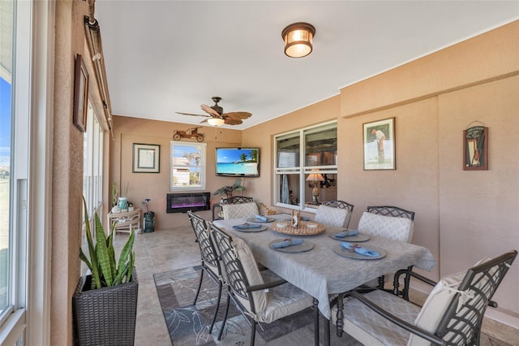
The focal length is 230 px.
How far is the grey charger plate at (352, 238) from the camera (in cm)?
205.9
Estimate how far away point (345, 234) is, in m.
2.148
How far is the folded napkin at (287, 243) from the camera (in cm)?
184.5
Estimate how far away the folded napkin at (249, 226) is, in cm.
250.4
